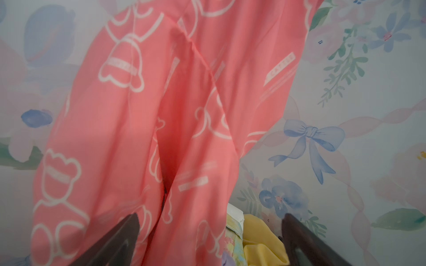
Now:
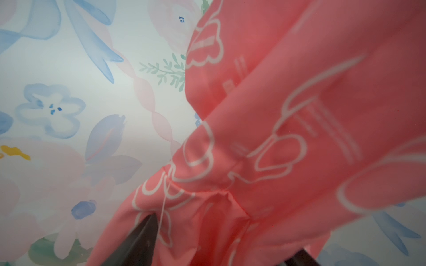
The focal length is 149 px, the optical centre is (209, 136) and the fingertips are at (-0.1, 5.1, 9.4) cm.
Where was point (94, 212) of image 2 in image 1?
[51, 122]
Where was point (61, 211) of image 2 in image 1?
[8, 116]
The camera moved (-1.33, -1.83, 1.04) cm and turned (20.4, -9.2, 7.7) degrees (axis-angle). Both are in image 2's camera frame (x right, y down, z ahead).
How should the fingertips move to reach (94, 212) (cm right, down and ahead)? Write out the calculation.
Same point in image 1: (51, 122)
Lens distortion: small, but non-square pixels can throw off triangulation
Depth by eye: about 25.4 cm
Right of the camera: about -19.7 cm
Down from the camera: about 12.1 cm
Offset = (right, down, depth) - fingertips = (-19.7, 12.1, 25.4) - (-0.1, 5.1, 9.4) = (-19.6, 7.0, 16.0) cm
Is that point where the fingertips would close? no
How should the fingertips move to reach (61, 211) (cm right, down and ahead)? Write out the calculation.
Same point in image 1: (8, 116)
Lens distortion: small, but non-square pixels can throw off triangulation
Depth by eye: about 22.6 cm
Right of the camera: about -22.5 cm
Down from the camera: about 10.7 cm
Offset = (right, down, depth) - fingertips = (-22.5, 10.7, 22.6) - (-0.1, 5.1, 9.4) = (-22.4, 5.6, 13.2) cm
Is that point where the fingertips would close? no
